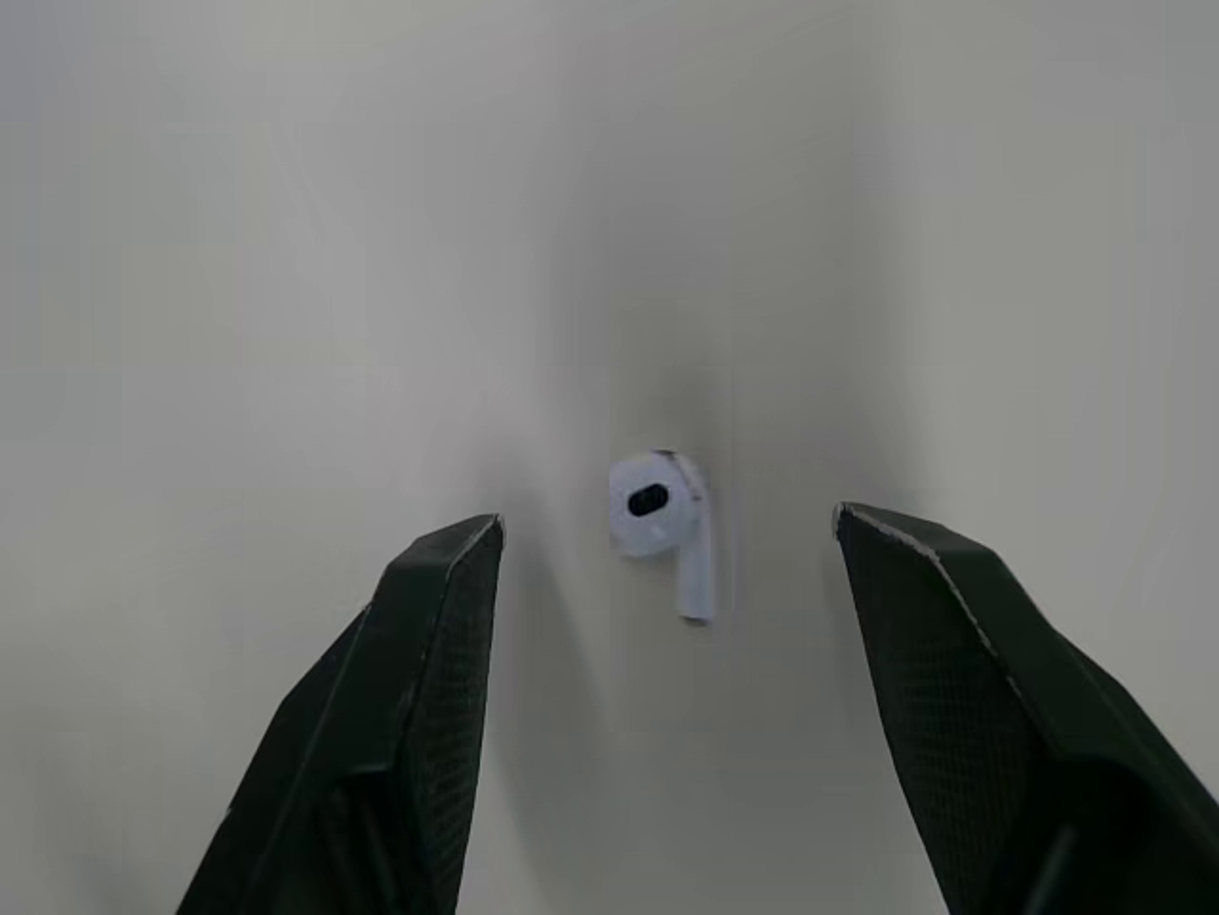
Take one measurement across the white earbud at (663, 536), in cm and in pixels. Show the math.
Actual size ≈ 1.5 cm
Endpoints: (616, 538), (713, 534)
Size in pixels = √((713 - 616)² + (538 - 534)²) = 97 px
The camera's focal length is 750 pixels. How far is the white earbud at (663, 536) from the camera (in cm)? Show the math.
Depth = focal length · actual size / size in pixels = 750 · 1.5 / 97 = 11.6 cm
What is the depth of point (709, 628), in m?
0.12
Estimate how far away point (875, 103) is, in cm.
10.2
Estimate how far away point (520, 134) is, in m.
0.11
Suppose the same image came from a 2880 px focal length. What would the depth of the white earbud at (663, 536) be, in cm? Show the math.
Depth = focal length · actual size / size in pixels = 2880 · 1.5 / 97 = 44.5 cm
